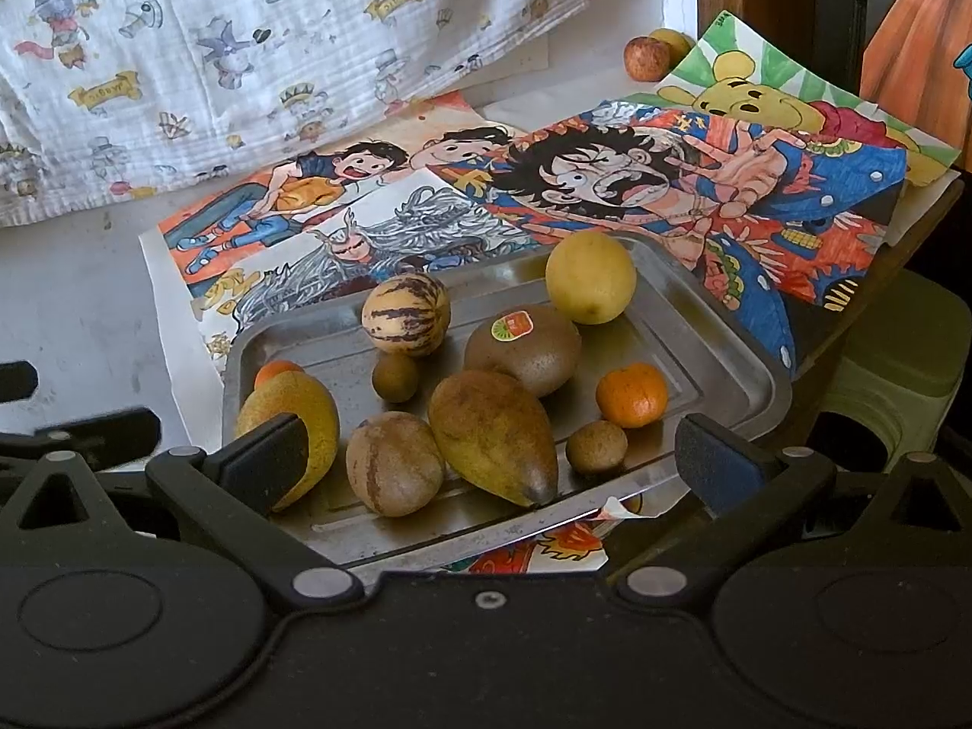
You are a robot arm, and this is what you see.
Which way does the plain yellow round fruit @ [676, 39] need to move, left or right, to be horizontally centred in the photo?
Left.
Is the striped melon over 0.98 in across?
Yes.
To put the striped melon where the metal tray @ [673, 325] is, should it go right or left in the photo?
Right.
If the metal tray @ [673, 325] is your reference, is the plain yellow round fruit @ [676, 39] up or down in this image?
Up.
Which is it for the plain yellow round fruit @ [676, 39] to reach the metal tray @ [673, 325]: farther from the camera, or closer to it?
Closer.
